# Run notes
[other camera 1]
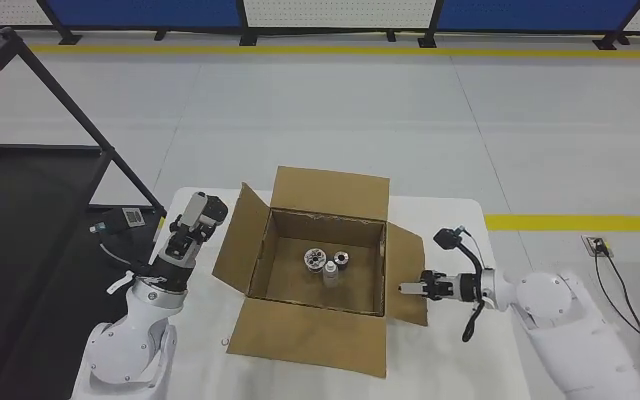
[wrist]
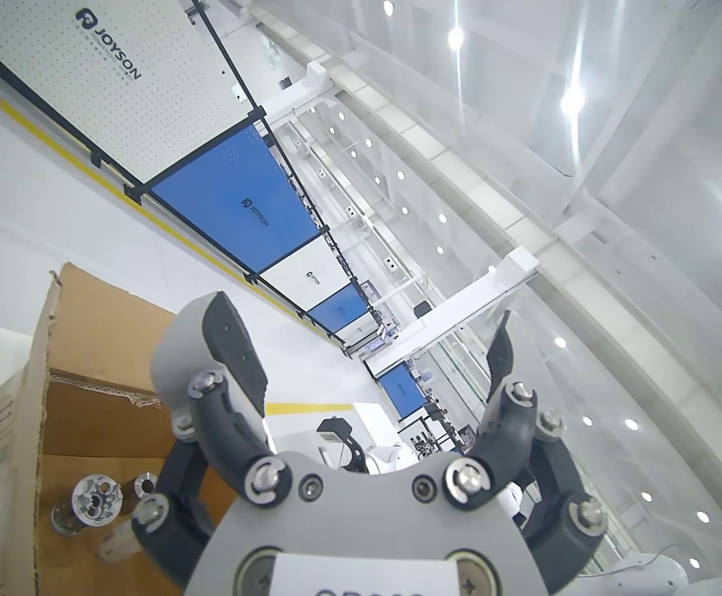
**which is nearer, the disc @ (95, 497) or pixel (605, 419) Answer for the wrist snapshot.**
The disc @ (95, 497).

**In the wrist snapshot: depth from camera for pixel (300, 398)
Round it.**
2.7 m.

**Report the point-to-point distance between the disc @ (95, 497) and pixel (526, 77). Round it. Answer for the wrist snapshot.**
7.4 m.

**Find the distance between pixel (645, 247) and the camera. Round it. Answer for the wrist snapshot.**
4.9 m.

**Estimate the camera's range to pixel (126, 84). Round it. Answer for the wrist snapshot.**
1.5 m.

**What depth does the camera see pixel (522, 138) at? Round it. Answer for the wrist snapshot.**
5.8 m.

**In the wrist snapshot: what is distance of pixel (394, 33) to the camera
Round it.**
6.8 m.

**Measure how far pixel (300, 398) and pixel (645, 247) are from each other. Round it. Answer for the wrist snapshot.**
6.8 m.

